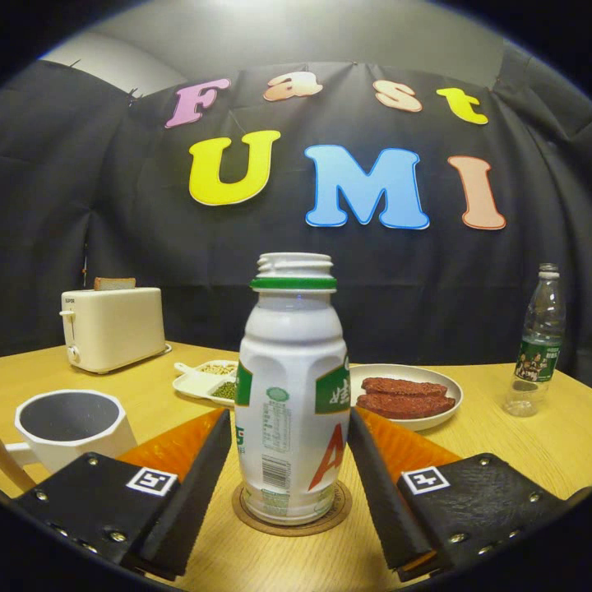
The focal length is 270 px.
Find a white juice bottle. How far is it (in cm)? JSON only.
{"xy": [292, 395], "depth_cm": 9.9}
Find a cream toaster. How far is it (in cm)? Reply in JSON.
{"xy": [113, 327], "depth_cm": 37.8}
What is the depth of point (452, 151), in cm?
55.7
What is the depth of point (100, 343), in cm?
35.1
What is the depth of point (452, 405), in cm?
23.8
